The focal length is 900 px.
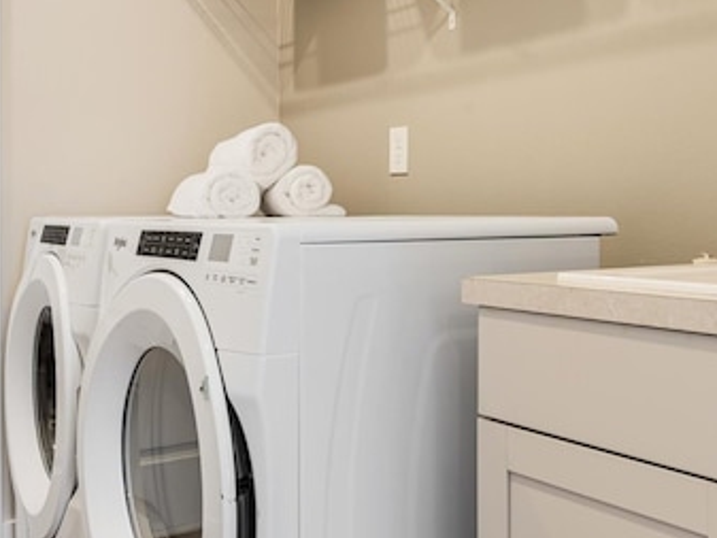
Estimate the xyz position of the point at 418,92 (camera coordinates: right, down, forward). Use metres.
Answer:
(0.15, -0.44, 2.21)

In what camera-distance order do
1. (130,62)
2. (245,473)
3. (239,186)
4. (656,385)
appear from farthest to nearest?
(130,62)
(239,186)
(245,473)
(656,385)

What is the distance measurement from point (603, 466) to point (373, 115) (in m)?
1.53

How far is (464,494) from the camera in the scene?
4.65 ft

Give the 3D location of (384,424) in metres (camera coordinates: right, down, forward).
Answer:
(0.04, 0.22, 1.32)

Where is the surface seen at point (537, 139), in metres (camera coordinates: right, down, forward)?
(0.38, -0.27, 1.87)

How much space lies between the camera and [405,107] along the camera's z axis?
2.26m

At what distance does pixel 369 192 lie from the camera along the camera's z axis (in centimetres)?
241

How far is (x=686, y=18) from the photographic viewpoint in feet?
5.06

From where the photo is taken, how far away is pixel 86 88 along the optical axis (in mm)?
2447

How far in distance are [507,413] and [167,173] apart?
169 centimetres

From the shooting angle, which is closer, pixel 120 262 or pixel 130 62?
pixel 120 262

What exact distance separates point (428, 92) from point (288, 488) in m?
1.23

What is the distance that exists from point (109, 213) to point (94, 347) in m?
1.03

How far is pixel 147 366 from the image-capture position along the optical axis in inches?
61.0

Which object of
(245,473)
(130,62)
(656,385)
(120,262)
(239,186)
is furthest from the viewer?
(130,62)

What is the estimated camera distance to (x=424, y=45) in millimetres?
2181

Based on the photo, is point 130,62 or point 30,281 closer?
point 30,281

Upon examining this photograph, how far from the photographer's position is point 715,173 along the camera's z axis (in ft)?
4.96

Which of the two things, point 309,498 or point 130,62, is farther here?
point 130,62

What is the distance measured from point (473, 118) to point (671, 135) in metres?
0.55

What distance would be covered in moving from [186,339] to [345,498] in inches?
12.4

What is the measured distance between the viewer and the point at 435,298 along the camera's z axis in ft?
4.47
